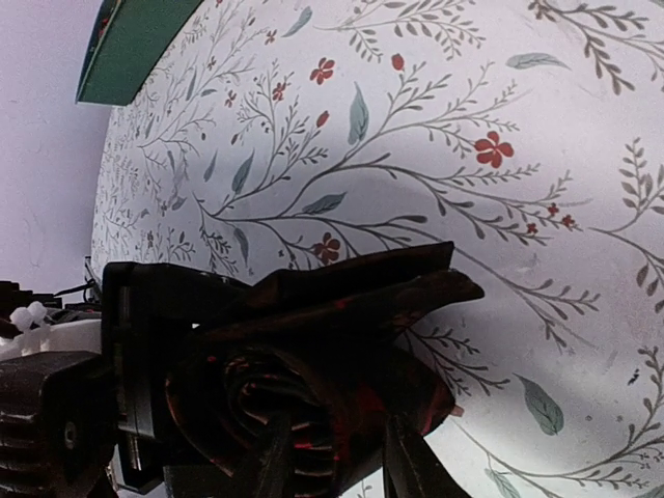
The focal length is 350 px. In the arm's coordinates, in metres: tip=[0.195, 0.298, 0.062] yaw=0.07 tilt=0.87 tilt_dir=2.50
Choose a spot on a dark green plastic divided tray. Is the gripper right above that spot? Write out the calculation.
Dark green plastic divided tray: pixel (135, 31)
Going straight down, the gripper lands at: (426, 382)
Error right in the picture ~ -0.281 m
Error up in the picture ~ 0.312 m
Picture right, in the arm's axes = (cos(yaw), sin(yaw)) = (cos(0.07), sin(0.07)) = (0.998, 0.070)
Picture up, in the arm's axes = (-sin(yaw), cos(yaw)) = (-0.070, 0.998)
Move = error right * picture right + error up * picture up = -0.281 * (0.998, 0.070) + 0.312 * (-0.070, 0.998) = (-0.302, 0.292) m
New position = tip + move = (0.195, 0.298) + (-0.302, 0.292) = (-0.107, 0.590) m
Distance to move = sqrt((-0.302)**2 + 0.292**2) = 0.420 m
Lined up (within 0.02 m)? 0.420 >= 0.02, so no
